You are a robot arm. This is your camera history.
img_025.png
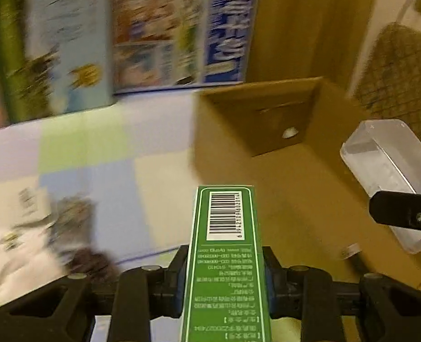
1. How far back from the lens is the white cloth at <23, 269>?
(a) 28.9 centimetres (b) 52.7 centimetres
a
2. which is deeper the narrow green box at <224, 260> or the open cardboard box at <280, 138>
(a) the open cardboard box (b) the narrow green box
a
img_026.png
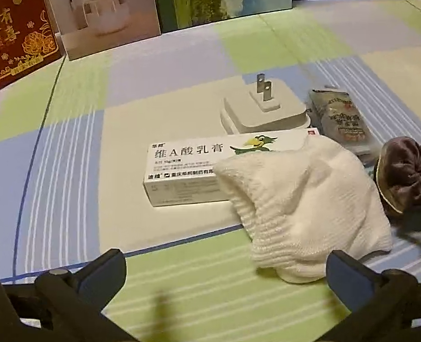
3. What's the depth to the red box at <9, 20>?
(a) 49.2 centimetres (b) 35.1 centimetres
b
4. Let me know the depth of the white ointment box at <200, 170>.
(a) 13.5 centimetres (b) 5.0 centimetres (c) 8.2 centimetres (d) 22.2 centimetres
d
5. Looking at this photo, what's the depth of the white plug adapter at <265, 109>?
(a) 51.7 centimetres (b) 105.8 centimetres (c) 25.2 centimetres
c
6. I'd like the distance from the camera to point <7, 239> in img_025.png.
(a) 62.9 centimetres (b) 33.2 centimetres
b
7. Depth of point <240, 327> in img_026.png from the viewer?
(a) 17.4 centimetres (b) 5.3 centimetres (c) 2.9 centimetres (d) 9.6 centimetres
a
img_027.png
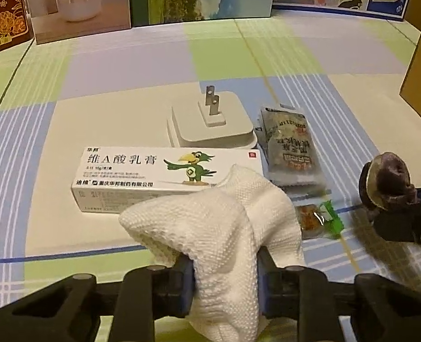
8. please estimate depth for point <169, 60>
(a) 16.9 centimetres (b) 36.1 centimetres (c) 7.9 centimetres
b
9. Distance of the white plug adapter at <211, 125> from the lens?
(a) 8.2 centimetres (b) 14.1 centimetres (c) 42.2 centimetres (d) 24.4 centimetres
d
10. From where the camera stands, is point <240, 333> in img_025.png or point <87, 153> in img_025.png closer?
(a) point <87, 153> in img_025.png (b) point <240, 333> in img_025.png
b
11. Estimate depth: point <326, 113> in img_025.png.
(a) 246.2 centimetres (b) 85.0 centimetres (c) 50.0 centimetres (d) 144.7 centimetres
c
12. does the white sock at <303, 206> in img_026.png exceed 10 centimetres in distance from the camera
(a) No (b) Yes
b
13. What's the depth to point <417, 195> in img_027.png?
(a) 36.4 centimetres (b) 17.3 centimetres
b
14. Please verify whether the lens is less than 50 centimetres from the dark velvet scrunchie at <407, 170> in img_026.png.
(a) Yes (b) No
a
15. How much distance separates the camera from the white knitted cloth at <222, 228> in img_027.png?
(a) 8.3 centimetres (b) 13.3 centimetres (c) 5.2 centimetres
b
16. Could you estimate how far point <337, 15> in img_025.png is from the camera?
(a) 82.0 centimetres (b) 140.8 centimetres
a
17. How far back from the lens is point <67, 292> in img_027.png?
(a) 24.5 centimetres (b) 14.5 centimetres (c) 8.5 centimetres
c
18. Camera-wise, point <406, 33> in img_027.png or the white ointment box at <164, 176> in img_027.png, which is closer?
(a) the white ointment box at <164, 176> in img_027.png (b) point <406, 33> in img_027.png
a
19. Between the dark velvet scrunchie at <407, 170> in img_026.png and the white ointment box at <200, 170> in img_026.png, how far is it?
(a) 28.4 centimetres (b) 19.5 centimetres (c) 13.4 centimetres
c
